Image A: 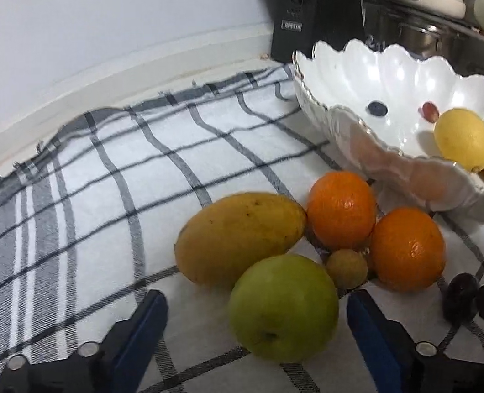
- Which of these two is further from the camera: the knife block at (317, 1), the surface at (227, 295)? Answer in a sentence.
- My answer is the knife block at (317, 1).
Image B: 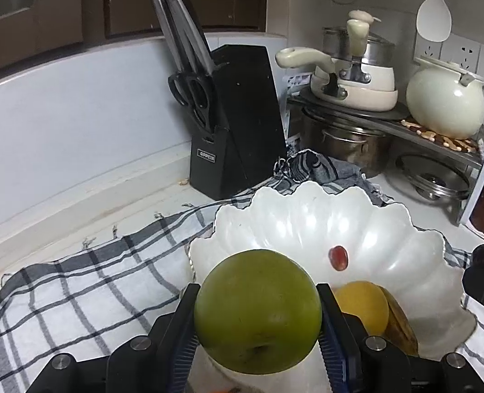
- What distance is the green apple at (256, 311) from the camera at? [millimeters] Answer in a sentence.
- The green apple at (256, 311) sits about 82 mm away.
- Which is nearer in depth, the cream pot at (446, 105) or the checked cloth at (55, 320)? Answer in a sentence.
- The checked cloth is nearer.
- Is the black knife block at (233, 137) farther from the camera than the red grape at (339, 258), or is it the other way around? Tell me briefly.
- Looks like the black knife block.
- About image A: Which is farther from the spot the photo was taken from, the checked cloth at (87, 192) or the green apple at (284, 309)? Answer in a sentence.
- That would be the checked cloth.
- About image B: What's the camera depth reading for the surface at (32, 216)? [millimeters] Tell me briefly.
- Looks like 330 mm.
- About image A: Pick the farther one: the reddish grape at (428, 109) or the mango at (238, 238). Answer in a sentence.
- It would be the reddish grape.
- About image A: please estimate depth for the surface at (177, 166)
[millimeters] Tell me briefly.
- Roughly 237 mm.
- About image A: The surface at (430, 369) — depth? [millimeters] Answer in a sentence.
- It's roughly 54 mm from the lens.
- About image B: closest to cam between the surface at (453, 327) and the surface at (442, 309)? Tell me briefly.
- The surface at (453, 327), by the look of it.
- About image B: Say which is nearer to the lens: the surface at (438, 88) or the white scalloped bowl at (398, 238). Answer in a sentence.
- The nearer one is the white scalloped bowl at (398, 238).
